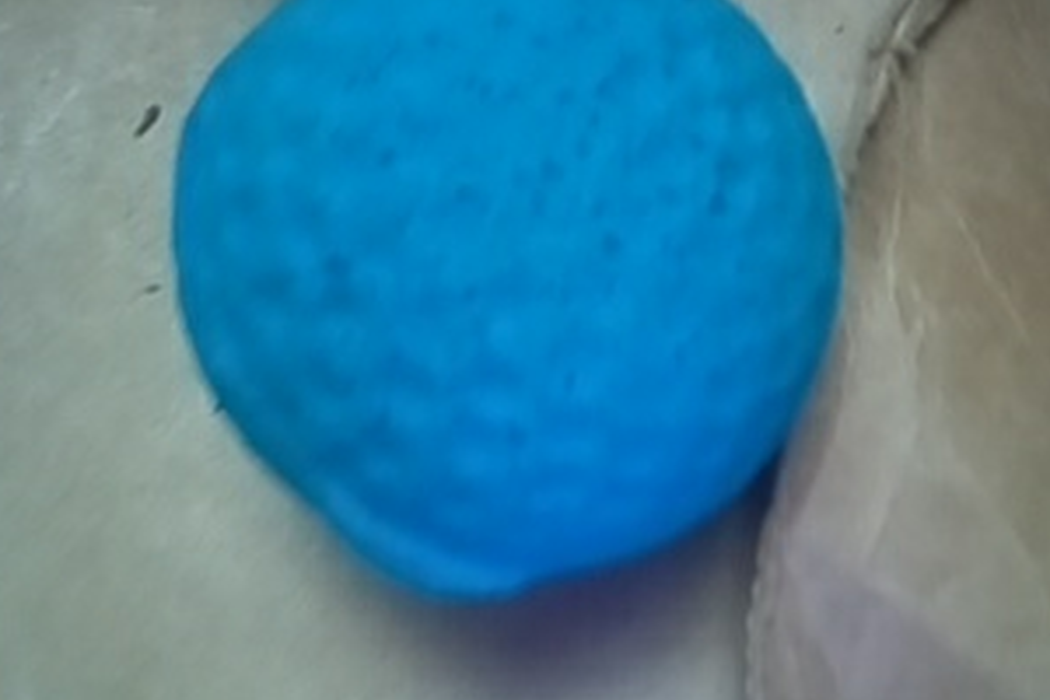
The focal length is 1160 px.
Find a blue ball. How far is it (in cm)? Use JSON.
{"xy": [509, 204], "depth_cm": 5.6}
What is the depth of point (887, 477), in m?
0.08
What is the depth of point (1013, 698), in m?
0.08
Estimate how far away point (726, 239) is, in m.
0.06
